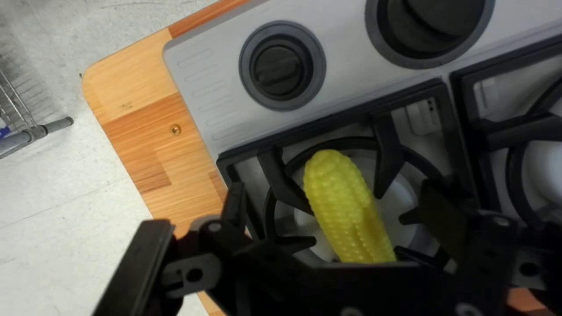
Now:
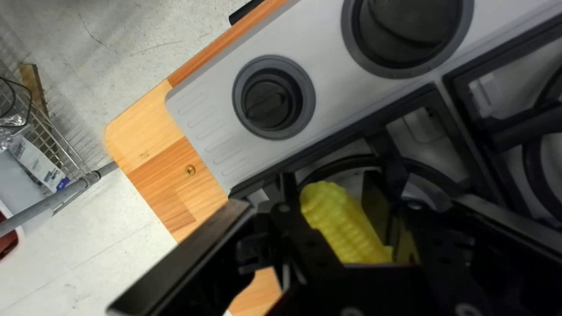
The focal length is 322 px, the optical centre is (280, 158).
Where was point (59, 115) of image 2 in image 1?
[6, 58]
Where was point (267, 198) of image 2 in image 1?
[258, 168]
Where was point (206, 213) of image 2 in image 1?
[183, 179]
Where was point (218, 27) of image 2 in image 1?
out of view
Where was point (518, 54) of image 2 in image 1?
[522, 63]
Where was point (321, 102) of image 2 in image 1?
[330, 79]
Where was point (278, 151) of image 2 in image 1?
[277, 122]
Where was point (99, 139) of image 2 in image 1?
[51, 92]
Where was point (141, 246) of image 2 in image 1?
[82, 214]
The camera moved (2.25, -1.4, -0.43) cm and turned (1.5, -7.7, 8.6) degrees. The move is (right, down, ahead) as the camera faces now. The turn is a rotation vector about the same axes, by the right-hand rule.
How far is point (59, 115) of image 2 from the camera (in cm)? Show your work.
In image 1: (6, 58)
Lens distortion: small
With the camera's turn undone = (6, 58) rotated by (-1.5, 7.7, -8.6) degrees = (65, 111)
Parallax in x = 65 - 59 = 6 px, too small to triangulate
Depth by eye ≈ 98.3 cm
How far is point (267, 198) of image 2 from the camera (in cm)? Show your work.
In image 1: (258, 168)
Lens distortion: small
With the camera's turn undone = (258, 168) rotated by (-1.5, 7.7, -8.6) degrees = (304, 176)
Parallax in x = 304 - 267 = 37 px
Pixels from centre = 304 - 280 = 24 px
Depth = (focal length * move right - pixels from centre * move ahead) / parallax = (322 * 2.25 - 24 * (-0.43)) / 37 = (724.5 - (-10.32)) / 37 = 734.82 / 37 = 19.9 cm
